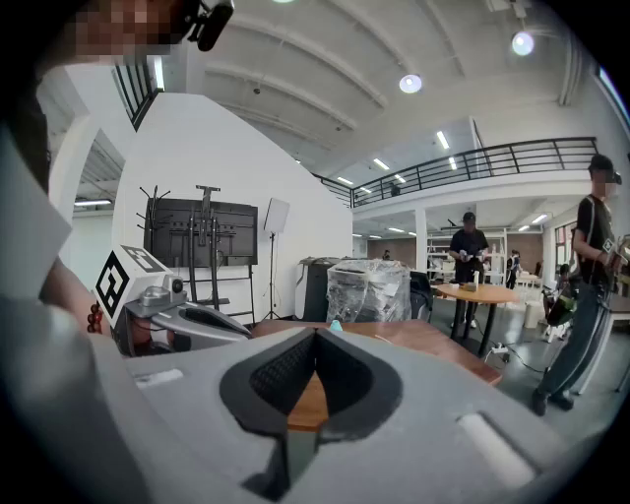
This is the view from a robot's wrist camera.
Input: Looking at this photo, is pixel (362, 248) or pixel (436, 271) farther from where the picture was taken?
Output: pixel (362, 248)
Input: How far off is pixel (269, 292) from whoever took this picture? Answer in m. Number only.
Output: 1.76
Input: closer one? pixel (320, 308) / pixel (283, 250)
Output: pixel (320, 308)
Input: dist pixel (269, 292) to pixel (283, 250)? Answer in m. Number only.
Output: 0.56
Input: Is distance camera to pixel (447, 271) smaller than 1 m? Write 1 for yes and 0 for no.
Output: 0
